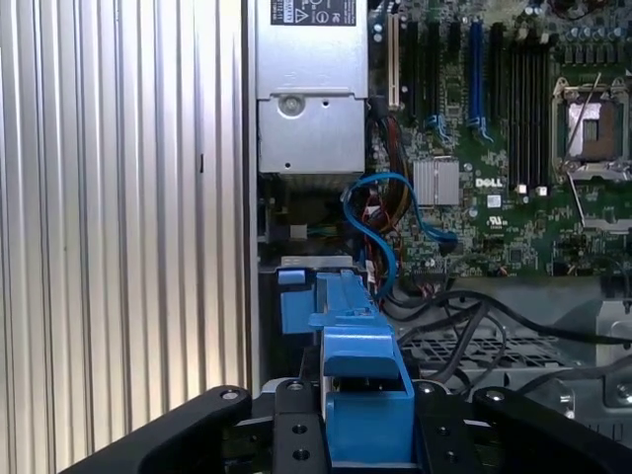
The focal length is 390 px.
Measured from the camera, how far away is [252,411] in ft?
0.368

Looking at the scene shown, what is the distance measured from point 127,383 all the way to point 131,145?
238 millimetres

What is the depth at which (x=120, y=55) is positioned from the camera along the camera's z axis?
0.381 meters

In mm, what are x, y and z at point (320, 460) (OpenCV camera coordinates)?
(1, 45, 81)

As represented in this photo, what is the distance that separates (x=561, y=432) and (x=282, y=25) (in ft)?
0.756

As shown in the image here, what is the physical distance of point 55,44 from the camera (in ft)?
1.239

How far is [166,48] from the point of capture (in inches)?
15.08

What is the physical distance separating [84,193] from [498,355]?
404 millimetres

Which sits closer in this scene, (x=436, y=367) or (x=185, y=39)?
(x=436, y=367)

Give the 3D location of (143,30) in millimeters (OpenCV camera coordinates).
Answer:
(-169, -209, 381)

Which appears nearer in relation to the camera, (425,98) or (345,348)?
(345,348)

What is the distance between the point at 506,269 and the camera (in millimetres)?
384

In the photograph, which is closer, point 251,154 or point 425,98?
point 251,154

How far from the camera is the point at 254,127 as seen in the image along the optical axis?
22.6 cm

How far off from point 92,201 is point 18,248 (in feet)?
0.289

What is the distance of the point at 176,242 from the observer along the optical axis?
1.270 feet

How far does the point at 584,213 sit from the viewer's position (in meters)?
0.383
